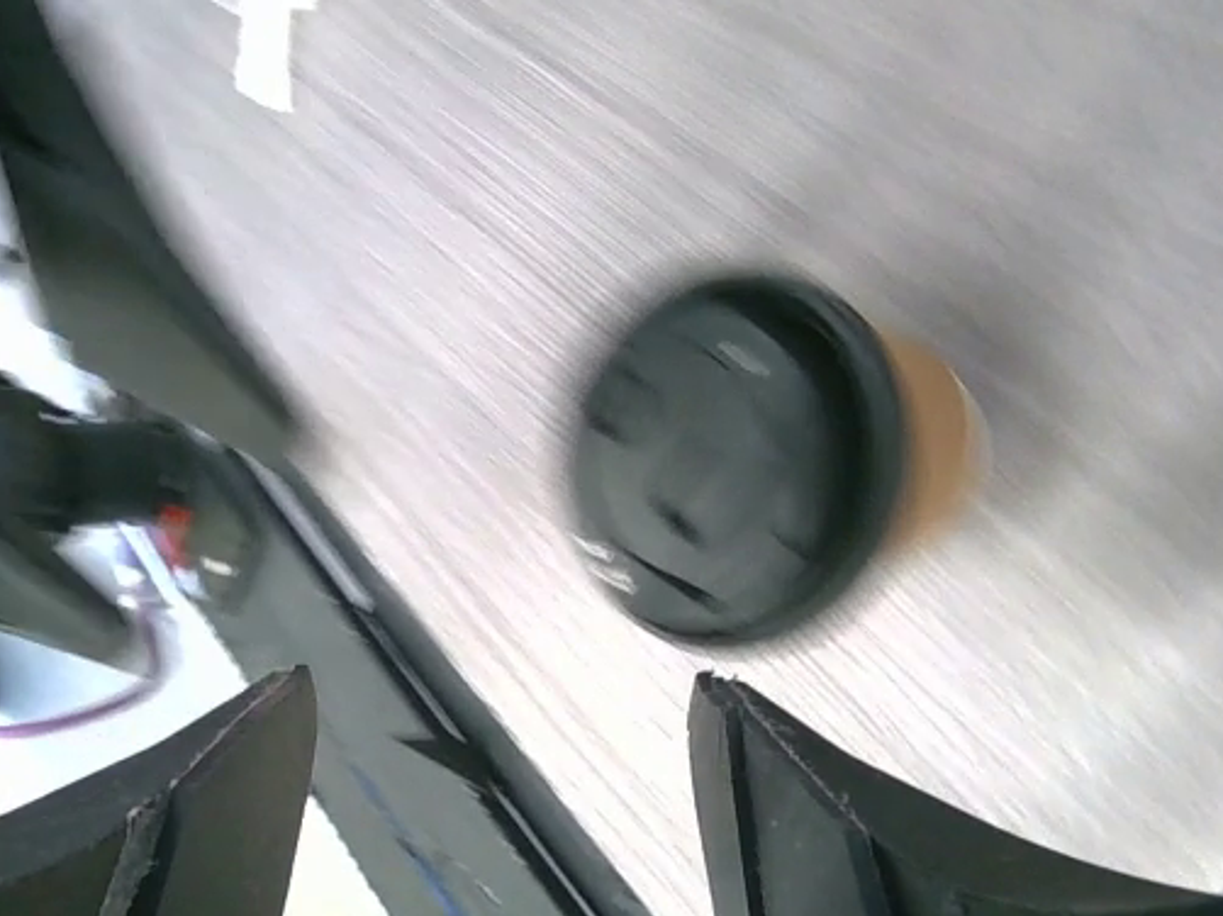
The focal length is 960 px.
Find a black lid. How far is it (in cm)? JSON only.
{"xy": [736, 456], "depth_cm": 20.2}
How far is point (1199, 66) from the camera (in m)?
0.220
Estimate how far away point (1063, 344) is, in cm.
24.7
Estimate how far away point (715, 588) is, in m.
0.212
